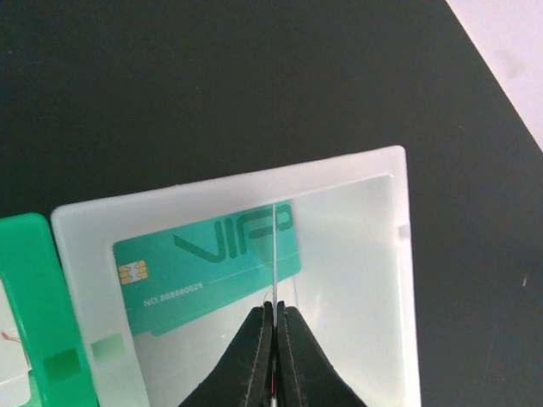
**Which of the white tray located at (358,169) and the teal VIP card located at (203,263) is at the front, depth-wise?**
white tray

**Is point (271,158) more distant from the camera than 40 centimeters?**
no

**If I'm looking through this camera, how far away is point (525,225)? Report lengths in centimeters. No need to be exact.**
37

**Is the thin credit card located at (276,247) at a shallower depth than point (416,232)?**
yes

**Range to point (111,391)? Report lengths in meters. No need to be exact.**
0.08

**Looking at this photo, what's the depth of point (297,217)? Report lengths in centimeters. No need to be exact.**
19

